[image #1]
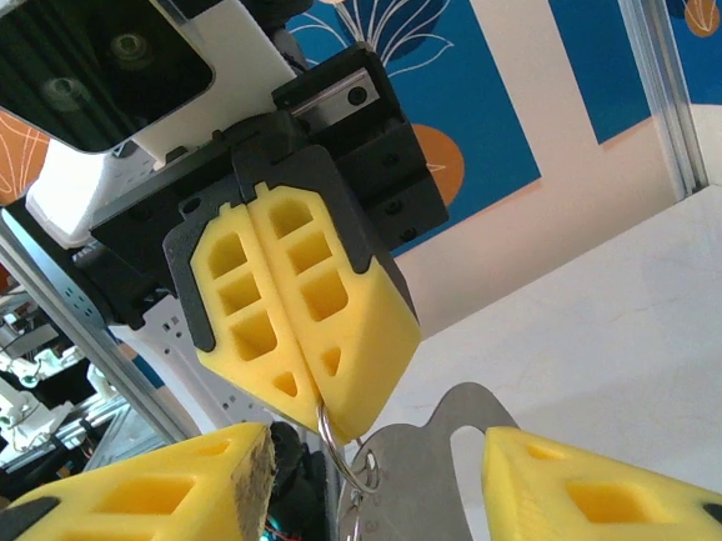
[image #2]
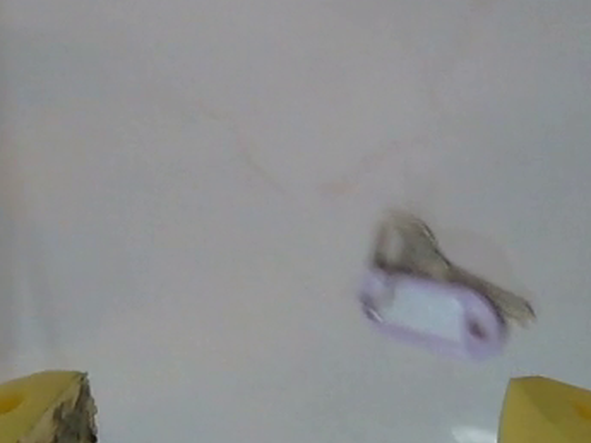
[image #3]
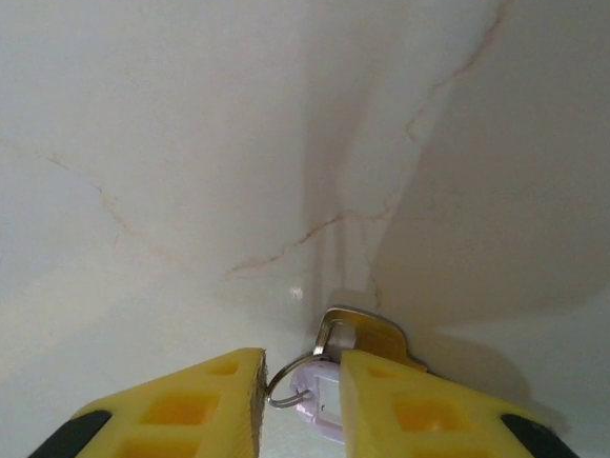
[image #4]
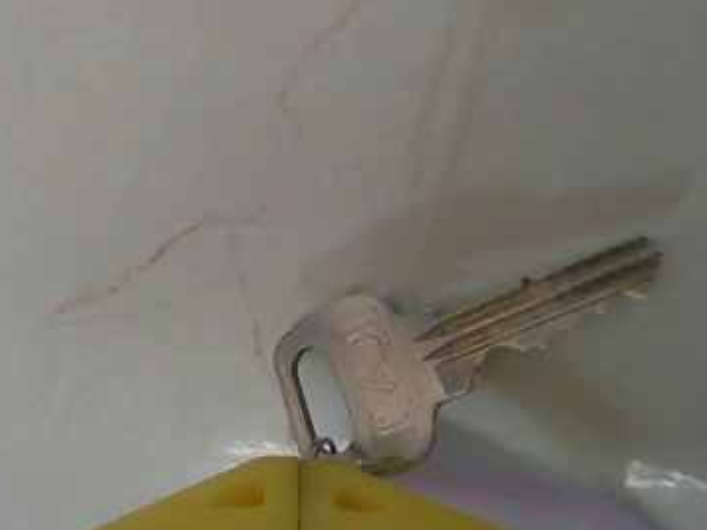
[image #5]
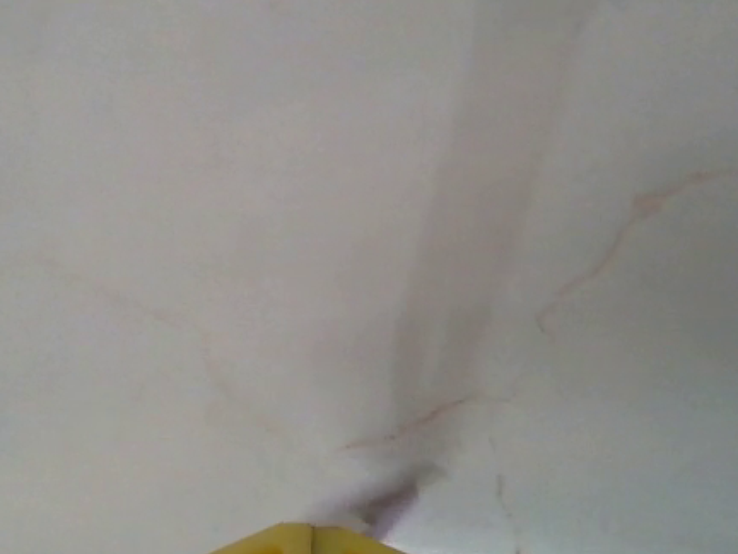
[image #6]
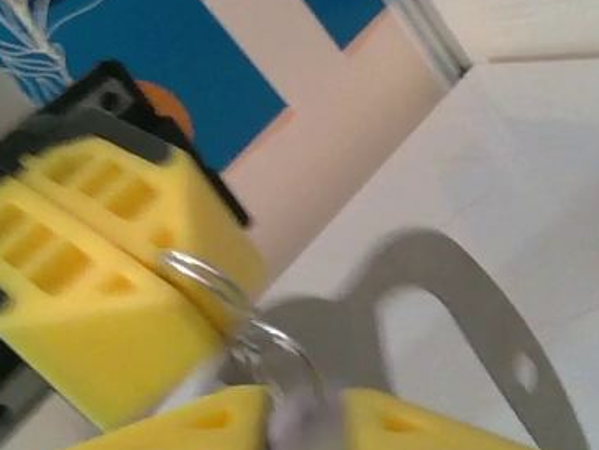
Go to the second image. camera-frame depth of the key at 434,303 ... 203 mm
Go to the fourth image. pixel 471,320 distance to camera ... 106 mm
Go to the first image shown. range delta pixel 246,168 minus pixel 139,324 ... -308 mm
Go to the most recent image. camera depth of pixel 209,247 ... 123 mm
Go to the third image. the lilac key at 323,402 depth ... 104 mm
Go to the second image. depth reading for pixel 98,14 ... 310 mm
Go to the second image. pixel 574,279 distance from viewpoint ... 172 mm
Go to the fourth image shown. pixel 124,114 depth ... 114 mm
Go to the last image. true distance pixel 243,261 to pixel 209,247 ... 13 mm
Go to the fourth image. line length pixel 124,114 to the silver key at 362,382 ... 53 mm
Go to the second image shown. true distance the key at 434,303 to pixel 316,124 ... 70 mm
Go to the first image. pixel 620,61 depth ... 765 mm
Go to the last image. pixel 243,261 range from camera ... 135 mm
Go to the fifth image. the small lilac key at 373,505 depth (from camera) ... 157 mm
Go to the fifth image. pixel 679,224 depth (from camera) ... 124 mm
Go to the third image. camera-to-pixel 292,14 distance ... 74 mm
